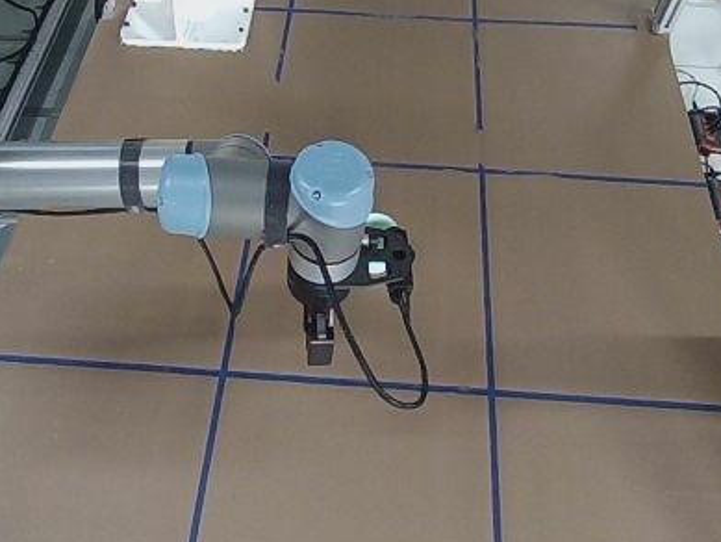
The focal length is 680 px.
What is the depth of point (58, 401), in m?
1.00
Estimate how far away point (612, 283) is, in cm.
111.2
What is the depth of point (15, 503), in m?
0.92
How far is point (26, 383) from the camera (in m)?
1.01
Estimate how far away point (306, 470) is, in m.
0.95
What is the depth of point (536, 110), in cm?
132.6
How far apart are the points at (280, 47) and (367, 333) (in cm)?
64.7
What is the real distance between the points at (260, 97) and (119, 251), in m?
0.40
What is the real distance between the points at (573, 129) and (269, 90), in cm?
59.1
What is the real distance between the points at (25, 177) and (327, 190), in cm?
34.4
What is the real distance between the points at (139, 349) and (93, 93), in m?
0.56
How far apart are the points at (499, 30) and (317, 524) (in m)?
1.01
